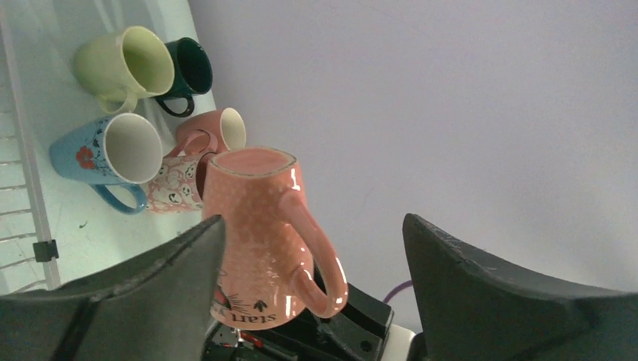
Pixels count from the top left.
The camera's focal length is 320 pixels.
(1) If this photo were mirrored left-to-right, would the smooth pale green mug at pixel (x=123, y=63) appear on the right or left of the speckled pink mug at pixel (x=253, y=184)? Answer in JSON.
Solution: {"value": "right"}
(2) Would cropping away the left half of this picture keep the smooth pale green mug at pixel (x=123, y=63) in view? Answer in JSON.
Solution: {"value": "no"}
(3) If the gripper ignored the item closer to the image's bottom edge, which of the smooth pale green mug at pixel (x=123, y=63) or the speckled pink mug at pixel (x=253, y=184) would it pick? Answer in JSON.
Solution: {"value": "the smooth pale green mug"}
